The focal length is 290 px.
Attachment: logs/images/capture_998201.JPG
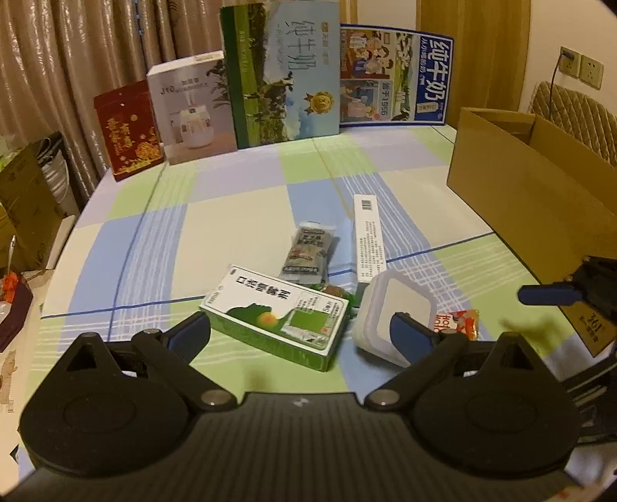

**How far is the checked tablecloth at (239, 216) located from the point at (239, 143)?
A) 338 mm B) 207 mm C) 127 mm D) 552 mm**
B

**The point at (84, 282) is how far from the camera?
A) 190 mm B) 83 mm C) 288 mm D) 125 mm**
C

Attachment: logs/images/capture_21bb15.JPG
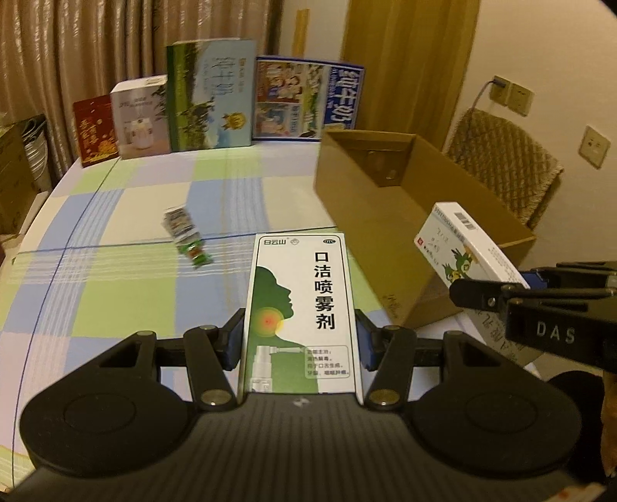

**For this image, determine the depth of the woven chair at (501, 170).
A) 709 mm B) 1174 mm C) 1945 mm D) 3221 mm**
A

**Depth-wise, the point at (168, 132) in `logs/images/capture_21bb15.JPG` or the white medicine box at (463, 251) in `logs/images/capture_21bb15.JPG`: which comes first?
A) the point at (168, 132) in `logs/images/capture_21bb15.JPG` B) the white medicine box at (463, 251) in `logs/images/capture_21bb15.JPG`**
B

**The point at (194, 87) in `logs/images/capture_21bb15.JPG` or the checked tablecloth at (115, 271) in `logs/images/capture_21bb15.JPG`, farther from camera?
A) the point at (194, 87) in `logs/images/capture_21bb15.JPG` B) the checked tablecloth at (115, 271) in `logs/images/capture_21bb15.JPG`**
A

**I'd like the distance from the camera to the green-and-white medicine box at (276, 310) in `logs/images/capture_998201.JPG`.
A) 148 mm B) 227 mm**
B

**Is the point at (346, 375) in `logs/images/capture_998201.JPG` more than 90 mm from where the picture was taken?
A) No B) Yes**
B

